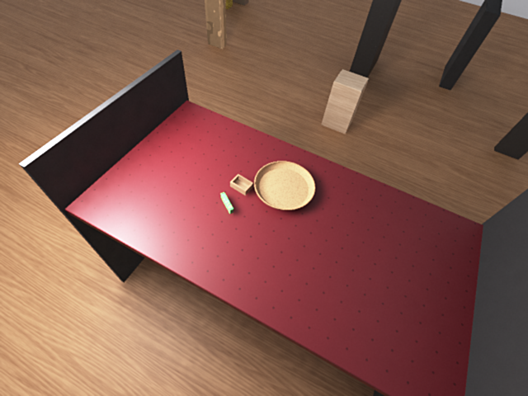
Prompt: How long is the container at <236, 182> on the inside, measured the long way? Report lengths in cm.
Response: 6

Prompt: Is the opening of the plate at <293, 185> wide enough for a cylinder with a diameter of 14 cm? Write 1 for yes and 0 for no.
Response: 1

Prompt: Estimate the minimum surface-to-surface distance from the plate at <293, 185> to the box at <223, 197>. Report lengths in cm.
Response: 10

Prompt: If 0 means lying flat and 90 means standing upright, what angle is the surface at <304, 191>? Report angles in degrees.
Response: 1

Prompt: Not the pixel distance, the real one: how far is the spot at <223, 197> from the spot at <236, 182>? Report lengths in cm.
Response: 10

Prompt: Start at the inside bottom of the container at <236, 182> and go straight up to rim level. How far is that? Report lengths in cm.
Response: 2

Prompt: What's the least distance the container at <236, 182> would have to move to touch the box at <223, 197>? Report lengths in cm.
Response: 5

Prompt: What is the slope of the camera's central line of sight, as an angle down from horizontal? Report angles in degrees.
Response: 55

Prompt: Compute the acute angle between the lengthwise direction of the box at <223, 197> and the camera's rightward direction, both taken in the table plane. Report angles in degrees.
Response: 62

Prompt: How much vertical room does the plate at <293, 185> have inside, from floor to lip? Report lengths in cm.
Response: 2

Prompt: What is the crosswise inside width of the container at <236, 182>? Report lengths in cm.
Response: 4

